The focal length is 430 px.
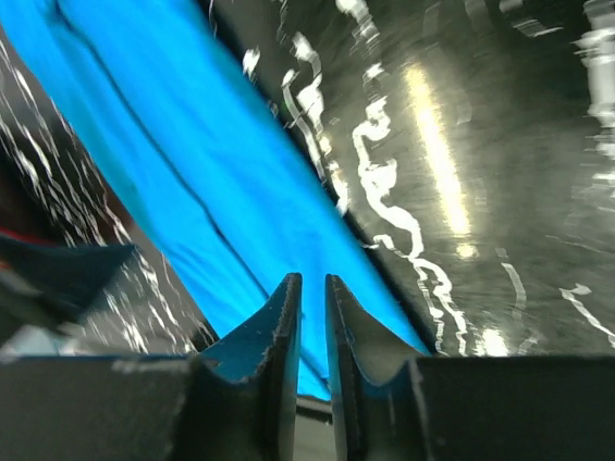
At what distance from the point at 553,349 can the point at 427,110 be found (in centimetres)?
15.5

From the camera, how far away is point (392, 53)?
211mm

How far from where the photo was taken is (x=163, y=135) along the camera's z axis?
32.0cm

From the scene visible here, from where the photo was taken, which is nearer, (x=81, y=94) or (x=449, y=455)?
(x=449, y=455)

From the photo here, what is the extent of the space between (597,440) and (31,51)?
0.463m

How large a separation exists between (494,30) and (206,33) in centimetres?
16.7

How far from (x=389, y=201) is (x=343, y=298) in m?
0.149

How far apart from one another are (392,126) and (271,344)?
0.568 feet

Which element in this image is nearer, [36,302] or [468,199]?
[468,199]

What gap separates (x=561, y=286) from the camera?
220mm

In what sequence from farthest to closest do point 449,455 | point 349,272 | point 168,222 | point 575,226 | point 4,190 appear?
point 4,190 → point 168,222 → point 349,272 → point 575,226 → point 449,455

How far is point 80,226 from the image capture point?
0.527 metres

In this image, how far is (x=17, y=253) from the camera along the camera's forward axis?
1.039ft

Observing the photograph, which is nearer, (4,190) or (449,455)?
(449,455)

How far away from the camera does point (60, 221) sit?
0.553 m

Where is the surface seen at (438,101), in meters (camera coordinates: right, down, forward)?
(0.065, -0.064, 0.210)

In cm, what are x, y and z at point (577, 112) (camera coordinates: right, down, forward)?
(11.6, -5.1, 17.8)

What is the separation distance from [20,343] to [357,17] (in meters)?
0.322

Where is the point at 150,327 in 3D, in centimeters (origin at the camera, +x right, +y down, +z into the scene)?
(-20.3, 12.6, 55.7)

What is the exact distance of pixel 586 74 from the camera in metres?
0.170

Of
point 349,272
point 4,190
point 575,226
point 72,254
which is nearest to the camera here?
point 575,226

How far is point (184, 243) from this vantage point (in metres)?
0.393

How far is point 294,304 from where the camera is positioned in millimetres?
123
